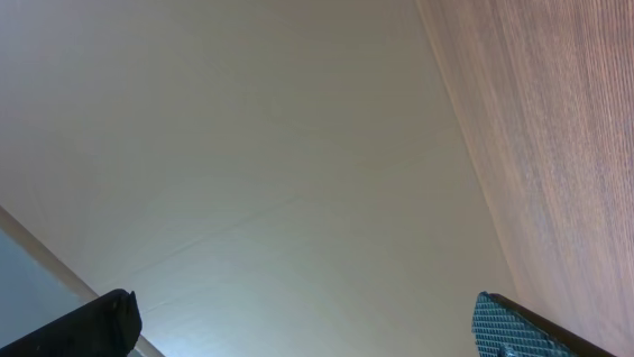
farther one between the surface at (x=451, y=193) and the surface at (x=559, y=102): the surface at (x=451, y=193)
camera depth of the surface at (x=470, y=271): 746mm
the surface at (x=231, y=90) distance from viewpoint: 531mm
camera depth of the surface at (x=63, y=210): 577mm
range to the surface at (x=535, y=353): 73mm
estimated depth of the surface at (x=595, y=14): 218mm
